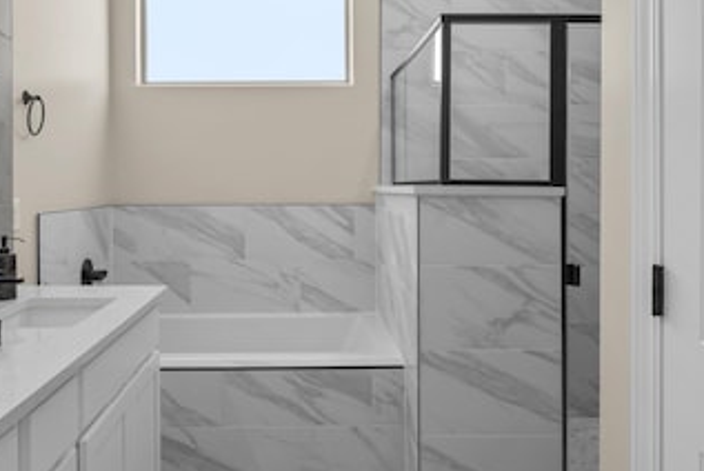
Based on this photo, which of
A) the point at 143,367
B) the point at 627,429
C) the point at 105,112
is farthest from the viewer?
the point at 105,112

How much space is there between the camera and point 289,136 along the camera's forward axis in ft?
14.1

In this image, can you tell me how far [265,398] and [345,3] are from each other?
7.64 feet

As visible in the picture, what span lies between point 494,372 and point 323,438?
0.81 m

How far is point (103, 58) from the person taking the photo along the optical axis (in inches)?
158

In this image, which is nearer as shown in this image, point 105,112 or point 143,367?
point 143,367

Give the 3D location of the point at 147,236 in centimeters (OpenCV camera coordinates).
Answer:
(-117, 0, 426)

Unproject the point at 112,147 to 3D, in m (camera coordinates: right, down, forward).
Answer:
(-1.38, -0.51, 4.22)

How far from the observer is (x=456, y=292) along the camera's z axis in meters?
2.94

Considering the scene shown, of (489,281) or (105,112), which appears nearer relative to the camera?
(489,281)

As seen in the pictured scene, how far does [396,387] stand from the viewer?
328 cm

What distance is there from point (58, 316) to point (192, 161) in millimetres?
1990

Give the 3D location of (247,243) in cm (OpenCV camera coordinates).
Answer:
(-60, 4, 431)

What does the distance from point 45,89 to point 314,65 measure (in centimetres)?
170

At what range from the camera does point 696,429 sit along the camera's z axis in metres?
1.34

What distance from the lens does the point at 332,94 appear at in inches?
170

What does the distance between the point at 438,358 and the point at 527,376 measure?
343 millimetres

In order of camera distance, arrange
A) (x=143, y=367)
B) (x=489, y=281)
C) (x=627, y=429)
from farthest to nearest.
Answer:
(x=489, y=281) → (x=143, y=367) → (x=627, y=429)

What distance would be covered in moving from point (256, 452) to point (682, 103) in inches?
95.7

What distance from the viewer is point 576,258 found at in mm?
3376

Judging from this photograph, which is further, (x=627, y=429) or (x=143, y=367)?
(x=143, y=367)

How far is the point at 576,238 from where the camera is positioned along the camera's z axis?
3.40m

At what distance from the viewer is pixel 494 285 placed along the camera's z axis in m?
2.93
